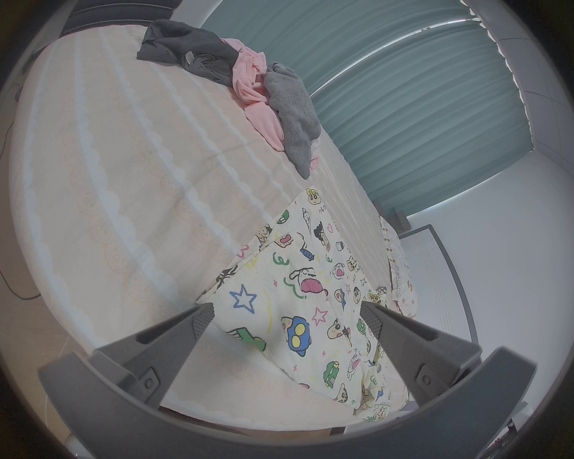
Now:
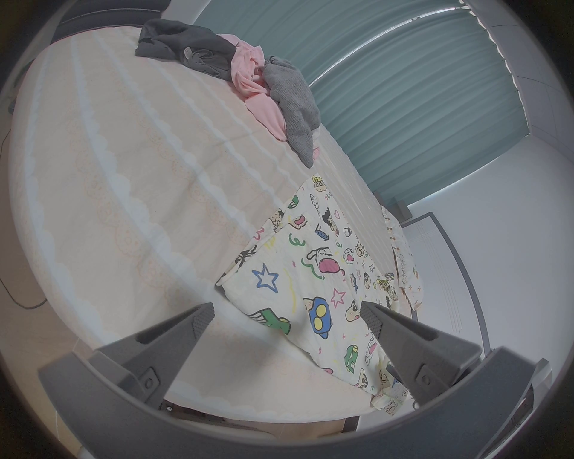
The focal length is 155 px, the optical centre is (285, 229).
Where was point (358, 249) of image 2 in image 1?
[350, 263]
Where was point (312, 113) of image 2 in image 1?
[312, 123]
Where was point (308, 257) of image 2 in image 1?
[290, 277]
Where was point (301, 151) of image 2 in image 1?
[298, 163]
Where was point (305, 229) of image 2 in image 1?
[291, 248]
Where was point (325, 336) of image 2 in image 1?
[302, 354]
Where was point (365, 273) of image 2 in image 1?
[355, 288]
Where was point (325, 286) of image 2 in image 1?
[306, 305]
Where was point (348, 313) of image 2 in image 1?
[330, 331]
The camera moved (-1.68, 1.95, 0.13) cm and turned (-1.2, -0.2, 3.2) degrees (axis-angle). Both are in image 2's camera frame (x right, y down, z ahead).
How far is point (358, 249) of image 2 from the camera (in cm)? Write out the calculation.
In image 1: (350, 263)
Lens distortion: small
With the camera's turn undone = (350, 263) rotated by (1.2, 0.2, -3.2) degrees = (352, 256)
Shift in y = 256 - 249 = 7 px, too small to triangulate
Estimated depth ≈ 38.1 cm
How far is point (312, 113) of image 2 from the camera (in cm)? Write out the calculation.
In image 1: (312, 123)
Lens distortion: too large to triangulate
Estimated depth ≈ 33.7 cm
